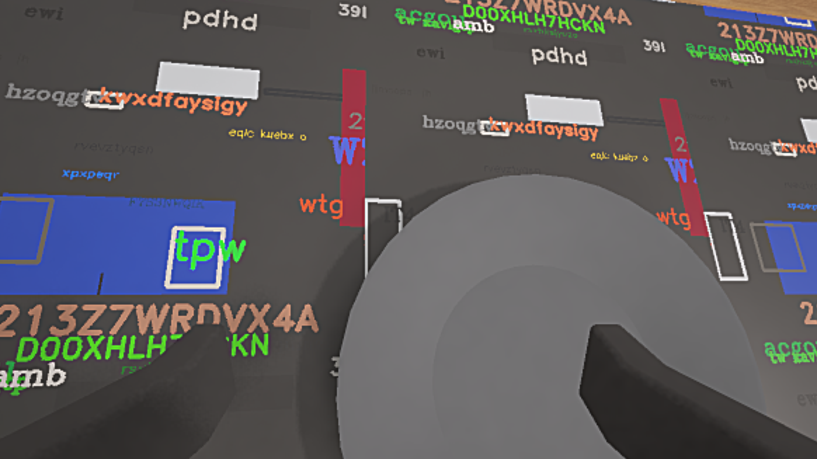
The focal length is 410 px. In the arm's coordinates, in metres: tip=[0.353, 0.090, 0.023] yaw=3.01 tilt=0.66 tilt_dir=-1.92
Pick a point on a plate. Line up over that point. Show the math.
Plate: at (501, 381)
Where the gripper would land if lowered vertically: (375, 364)
Error right in the image ≈ 0.064 m
Error up in the image ≈ -0.008 m
Image right, in the arm's axes = (cos(yaw), sin(yaw)) = (cos(3.01), sin(3.01)) = (-0.991, 0.131)
Image up, in the arm's axes = (-sin(yaw), cos(yaw)) = (-0.131, -0.991)
Move = error right × image right + error up × image up = 0.064 × (-0.991, 0.131) + (-0.008) × (-0.131, -0.991) = (-0.062, 0.016) m
Target = tip + move = (0.353, 0.090) + (-0.062, 0.016) = (0.291, 0.106) m
Distance to move = √((-0.062)² + 0.016²) = 0.064 m
Already lined up (within 0.02 m)? 0.064 ≥ 0.02, so no
